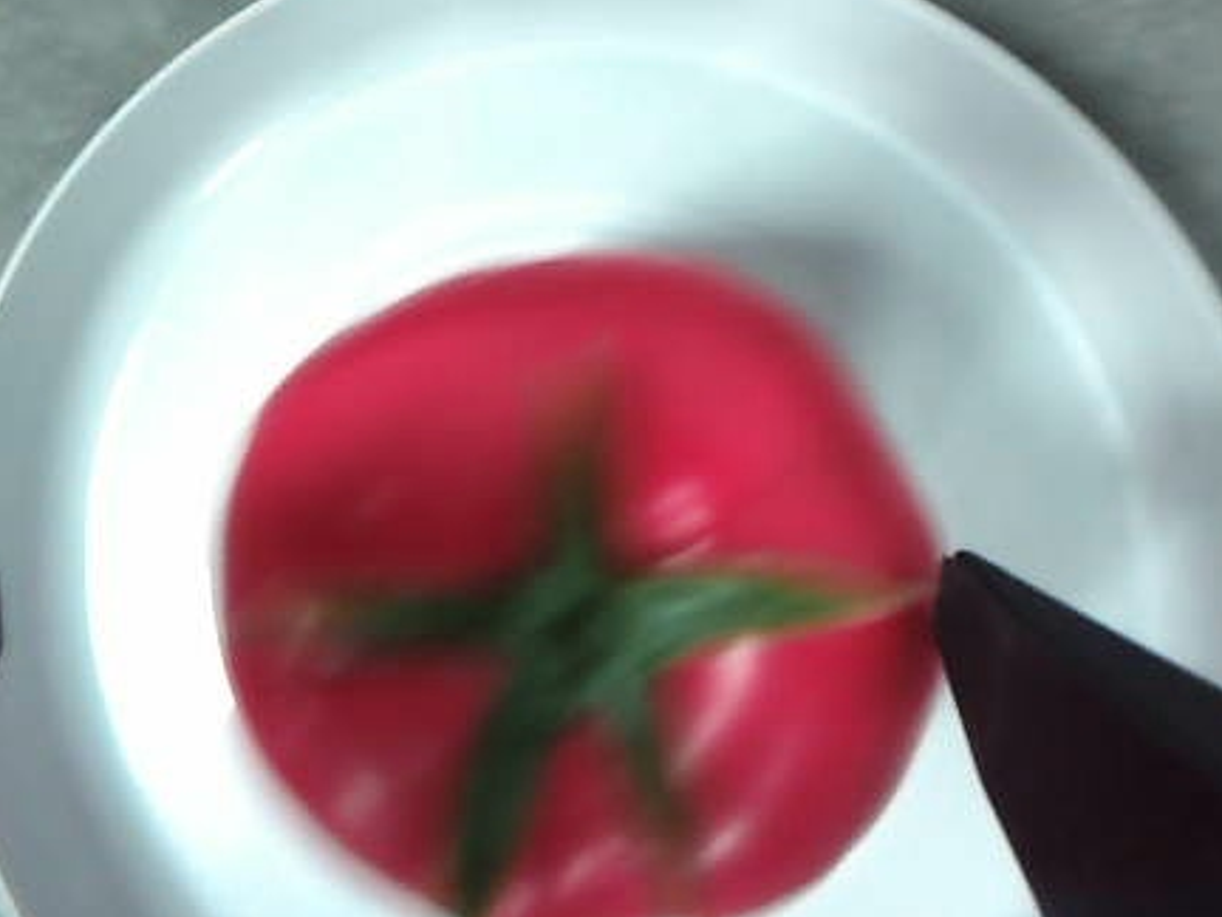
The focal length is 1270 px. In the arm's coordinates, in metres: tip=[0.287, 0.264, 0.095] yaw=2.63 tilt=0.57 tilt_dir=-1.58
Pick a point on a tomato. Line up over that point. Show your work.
Tomato: pixel (578, 590)
Going straight down, the gripper lands at: (485, 593)
Error right in the picture ≈ 0.009 m
Error up in the picture ≈ 0.000 m
Picture right, in the arm's axes = (cos(yaw), sin(yaw)) = (cos(2.63), sin(2.63)) = (-0.872, 0.490)
Picture up, in the arm's axes = (-sin(yaw), cos(yaw)) = (-0.490, -0.872)
Move = error right × picture right + error up × picture up = 0.009 × (-0.872, 0.490) + 0.000 × (-0.490, -0.872) = (-0.008, 0.004) m
New position = tip + move = (0.287, 0.264) + (-0.008, 0.004) = (0.279, 0.268) m
Distance to move = √((-0.008)² + 0.004²) = 0.009 m
Lined up before the move (within 0.02 m)? 0.009 < 0.02, so yes
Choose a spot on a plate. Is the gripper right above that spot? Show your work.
Plate: pixel (247, 179)
Going straight down, the gripper lands at: (485, 593)
Error right in the picture ≈ -0.055 m
Error up in the picture ≈ 0.055 m
Picture right, in the arm's axes = (cos(yaw), sin(yaw)) = (cos(2.63), sin(2.63)) = (-0.872, 0.490)
Picture up, in the arm's axes = (-sin(yaw), cos(yaw)) = (-0.490, -0.872)
Move = error right × picture right + error up × picture up = -0.055 × (-0.872, 0.490) + 0.055 × (-0.490, -0.872) = (0.021, -0.075) m
New position = tip + move = (0.287, 0.264) + (0.021, -0.075) = (0.308, 0.189) m
Distance to move = √(0.021² + (-0.075)²) = 0.078 m
Lined up (within 0.02 m)? 0.078 ≥ 0.02, so no
